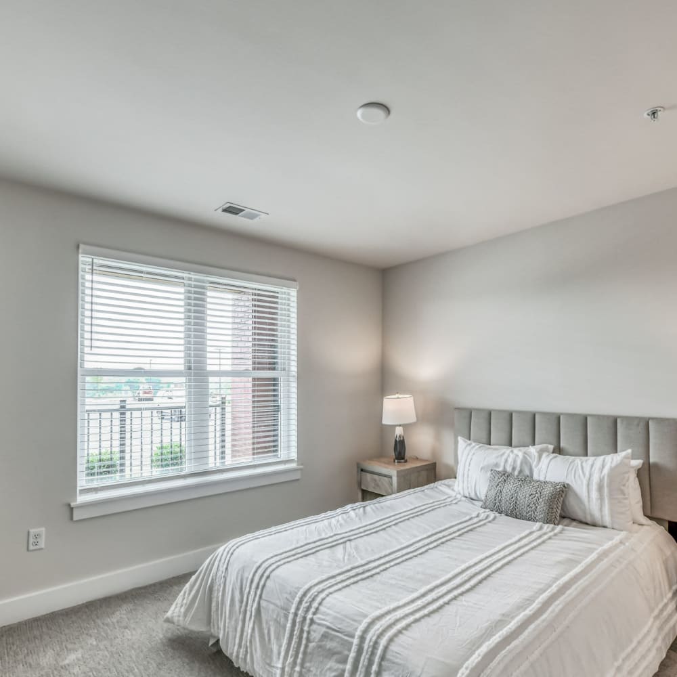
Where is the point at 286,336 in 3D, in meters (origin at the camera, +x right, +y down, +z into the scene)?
(-0.44, -0.02, 3.98)

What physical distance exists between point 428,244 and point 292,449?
2.07 metres

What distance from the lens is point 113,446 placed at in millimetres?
3031

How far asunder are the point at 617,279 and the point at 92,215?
3430 mm

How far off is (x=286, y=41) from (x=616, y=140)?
1.67 metres

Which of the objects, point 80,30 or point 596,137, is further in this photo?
point 596,137

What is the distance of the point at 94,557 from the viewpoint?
2896 millimetres

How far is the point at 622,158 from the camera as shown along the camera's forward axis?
2459 millimetres

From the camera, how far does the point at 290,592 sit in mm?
1901

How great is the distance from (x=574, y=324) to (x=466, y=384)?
99cm

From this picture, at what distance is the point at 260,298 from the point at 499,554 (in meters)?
2.53

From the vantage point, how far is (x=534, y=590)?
1.83 metres

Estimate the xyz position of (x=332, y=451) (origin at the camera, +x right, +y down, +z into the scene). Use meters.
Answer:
(-0.06, 1.01, 4.19)

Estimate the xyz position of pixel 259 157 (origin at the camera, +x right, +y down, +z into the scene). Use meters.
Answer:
(-0.41, -0.94, 2.44)

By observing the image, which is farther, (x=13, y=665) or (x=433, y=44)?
(x=13, y=665)

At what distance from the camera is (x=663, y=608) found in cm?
223

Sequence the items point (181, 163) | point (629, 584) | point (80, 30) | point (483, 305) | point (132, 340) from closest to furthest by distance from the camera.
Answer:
point (80, 30) → point (629, 584) → point (181, 163) → point (132, 340) → point (483, 305)

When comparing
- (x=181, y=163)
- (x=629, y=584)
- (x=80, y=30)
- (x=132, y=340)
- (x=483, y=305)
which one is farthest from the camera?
(x=483, y=305)

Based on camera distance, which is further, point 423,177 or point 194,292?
point 194,292

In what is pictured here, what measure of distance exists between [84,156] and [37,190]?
624 mm

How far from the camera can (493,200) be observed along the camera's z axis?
303 cm

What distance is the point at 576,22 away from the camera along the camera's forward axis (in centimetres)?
152

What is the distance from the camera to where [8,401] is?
8.68ft
